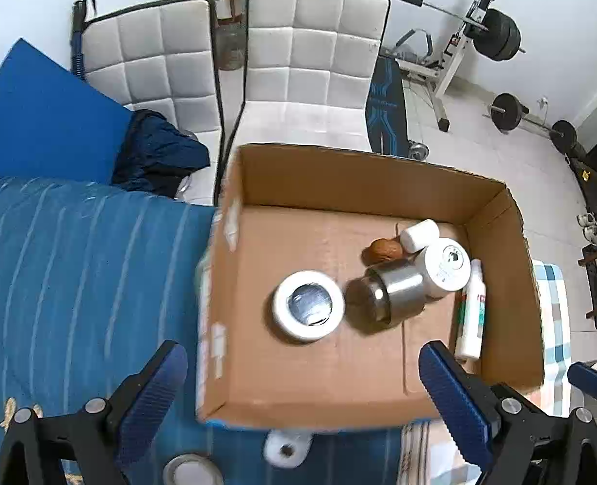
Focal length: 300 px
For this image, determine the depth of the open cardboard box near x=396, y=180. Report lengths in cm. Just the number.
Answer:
31.1
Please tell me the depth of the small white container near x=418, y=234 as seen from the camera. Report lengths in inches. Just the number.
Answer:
13.1
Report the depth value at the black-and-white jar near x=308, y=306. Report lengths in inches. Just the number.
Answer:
11.4
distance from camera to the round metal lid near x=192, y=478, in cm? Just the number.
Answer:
21.7
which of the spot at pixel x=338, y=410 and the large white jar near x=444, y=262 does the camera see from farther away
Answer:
large white jar near x=444, y=262
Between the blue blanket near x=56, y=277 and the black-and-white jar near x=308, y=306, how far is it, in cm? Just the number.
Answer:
32.3
